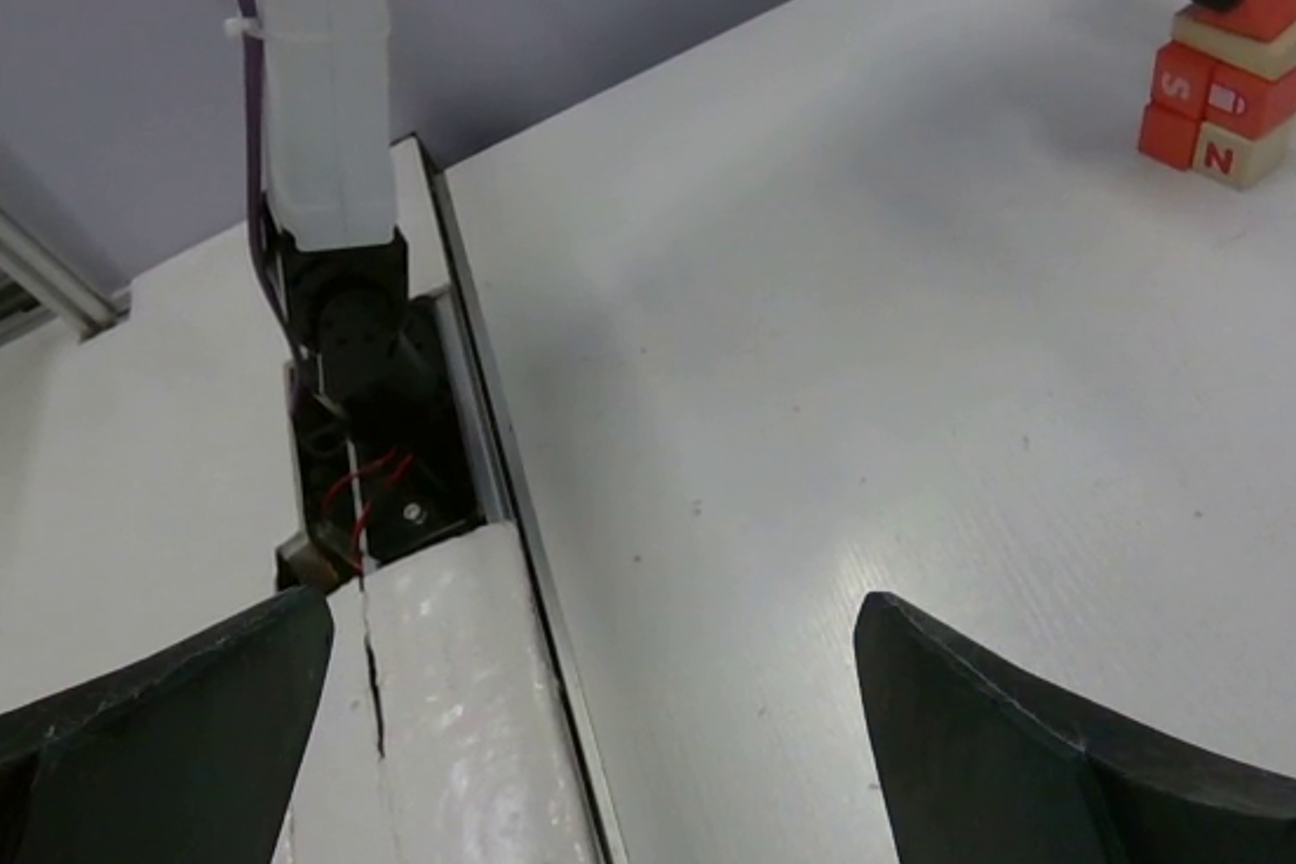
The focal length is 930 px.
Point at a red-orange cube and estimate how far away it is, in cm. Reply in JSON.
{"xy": [1179, 83], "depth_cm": 45.6}
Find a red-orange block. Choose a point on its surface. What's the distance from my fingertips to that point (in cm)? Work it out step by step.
Where the fingertips would meet: at (587, 611), depth: about 14.9 cm
Red-orange block: at (1170, 137), depth: about 47.7 cm
Forward = object depth - fingertip depth = 47.7 - 14.9 = 32.8 cm
Right of the fingertips: about 29.2 cm
Down from the fingertips: about -20.6 cm
Total distance = sqrt(forward^2 + right^2 + down^2) = sqrt(32.8^2 + 29.2^2 + (-20.6)^2) = 48.5 cm
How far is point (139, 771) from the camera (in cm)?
9.3
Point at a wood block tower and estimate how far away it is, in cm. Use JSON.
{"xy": [1231, 76], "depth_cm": 43.3}
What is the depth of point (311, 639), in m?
0.143
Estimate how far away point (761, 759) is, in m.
0.393
